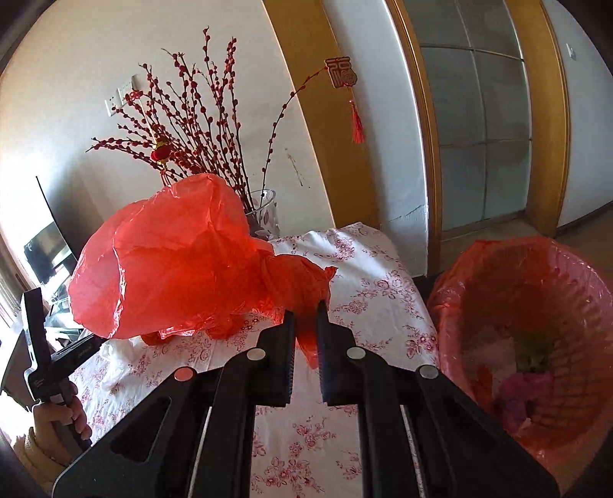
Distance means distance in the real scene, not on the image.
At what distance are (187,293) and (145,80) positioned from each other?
34.75 inches

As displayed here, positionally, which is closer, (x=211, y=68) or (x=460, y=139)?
(x=211, y=68)

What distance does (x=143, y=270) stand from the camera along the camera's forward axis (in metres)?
0.09

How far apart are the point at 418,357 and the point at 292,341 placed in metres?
0.16

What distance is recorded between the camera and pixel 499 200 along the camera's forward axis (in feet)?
3.54

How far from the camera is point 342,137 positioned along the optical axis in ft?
2.16

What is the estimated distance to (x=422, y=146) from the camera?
2.177 ft

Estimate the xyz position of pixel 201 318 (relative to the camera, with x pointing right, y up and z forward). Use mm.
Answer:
(-51, -34, 105)

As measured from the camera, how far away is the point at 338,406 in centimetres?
17.2

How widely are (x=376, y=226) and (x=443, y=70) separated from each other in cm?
84.7

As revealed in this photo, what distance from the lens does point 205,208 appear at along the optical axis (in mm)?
110

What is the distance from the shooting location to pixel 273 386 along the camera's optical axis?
67 mm

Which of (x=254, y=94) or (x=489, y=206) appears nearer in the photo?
(x=254, y=94)

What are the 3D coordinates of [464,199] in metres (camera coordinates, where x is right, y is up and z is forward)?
(0.894, 0.282, 1.096)

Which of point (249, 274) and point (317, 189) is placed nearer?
point (249, 274)

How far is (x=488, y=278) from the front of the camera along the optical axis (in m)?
0.22

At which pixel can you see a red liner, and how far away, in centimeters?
(479, 291), 21.6 centimeters

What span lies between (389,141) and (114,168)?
105.3 cm

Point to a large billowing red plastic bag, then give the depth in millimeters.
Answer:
(172, 257), 95 millimeters
